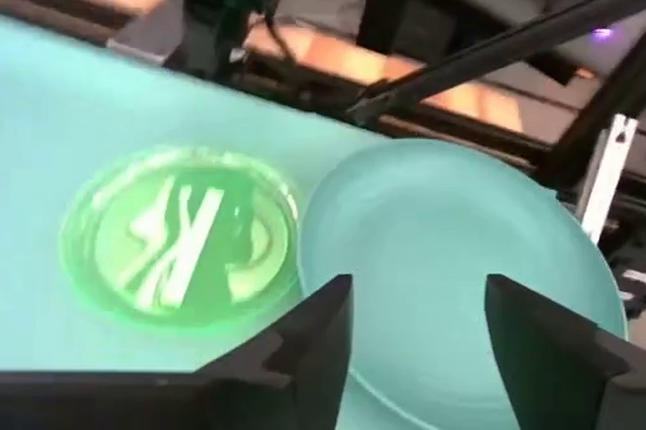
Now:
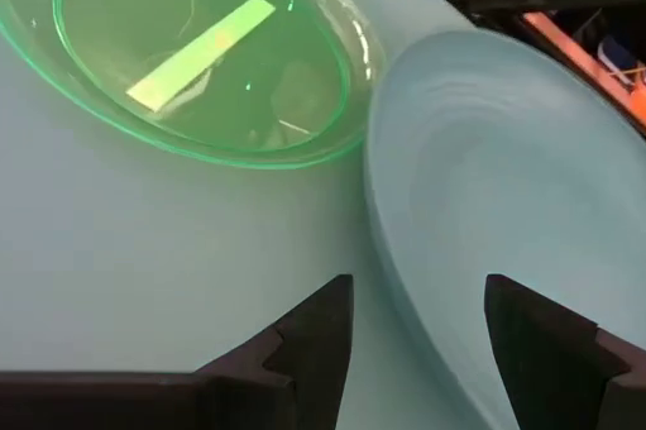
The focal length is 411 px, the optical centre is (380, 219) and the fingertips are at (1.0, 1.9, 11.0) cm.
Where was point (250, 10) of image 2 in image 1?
[210, 201]
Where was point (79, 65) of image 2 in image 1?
[122, 298]
